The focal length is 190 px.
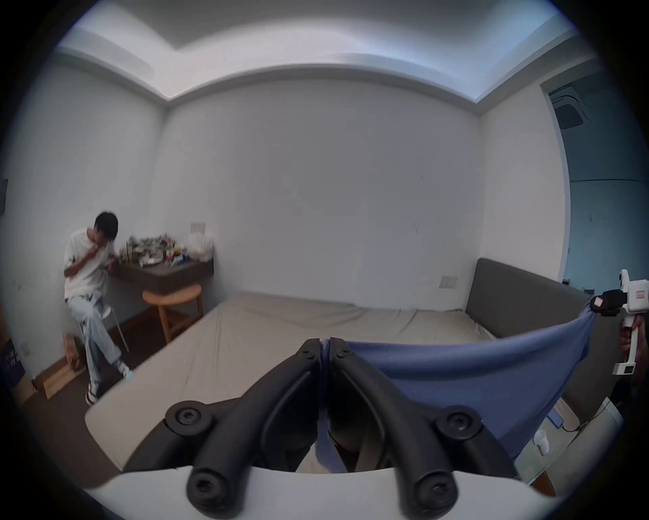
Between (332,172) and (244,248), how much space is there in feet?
2.969

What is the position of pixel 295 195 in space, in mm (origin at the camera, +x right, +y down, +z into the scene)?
(-214, -478, 1360)

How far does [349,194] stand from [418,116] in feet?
3.042

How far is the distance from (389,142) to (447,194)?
2.009ft

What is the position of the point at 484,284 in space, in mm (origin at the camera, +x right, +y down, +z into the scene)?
(1265, 192, 1177)

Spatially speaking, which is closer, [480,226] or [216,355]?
[216,355]

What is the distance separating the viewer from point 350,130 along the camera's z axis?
124.0cm

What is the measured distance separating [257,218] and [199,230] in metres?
0.594

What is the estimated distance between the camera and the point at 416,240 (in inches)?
53.38

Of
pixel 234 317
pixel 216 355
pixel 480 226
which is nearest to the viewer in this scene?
pixel 216 355

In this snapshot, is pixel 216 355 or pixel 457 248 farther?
pixel 457 248

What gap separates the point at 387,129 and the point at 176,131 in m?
2.075

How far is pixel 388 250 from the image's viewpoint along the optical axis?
1.384 meters

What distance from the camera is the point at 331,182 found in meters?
1.325

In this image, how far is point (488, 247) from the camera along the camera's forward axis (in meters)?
1.220

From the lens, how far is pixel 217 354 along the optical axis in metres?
0.737

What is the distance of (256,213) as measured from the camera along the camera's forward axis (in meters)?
1.404

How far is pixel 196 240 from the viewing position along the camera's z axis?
1.367 m

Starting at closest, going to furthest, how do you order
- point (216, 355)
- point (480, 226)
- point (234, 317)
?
point (216, 355)
point (234, 317)
point (480, 226)

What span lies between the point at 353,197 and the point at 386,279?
66.0cm

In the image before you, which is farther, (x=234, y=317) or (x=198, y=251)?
(x=198, y=251)

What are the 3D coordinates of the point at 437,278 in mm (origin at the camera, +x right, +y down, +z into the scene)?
(913, 145, 1393)

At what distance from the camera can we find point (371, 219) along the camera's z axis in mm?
1352
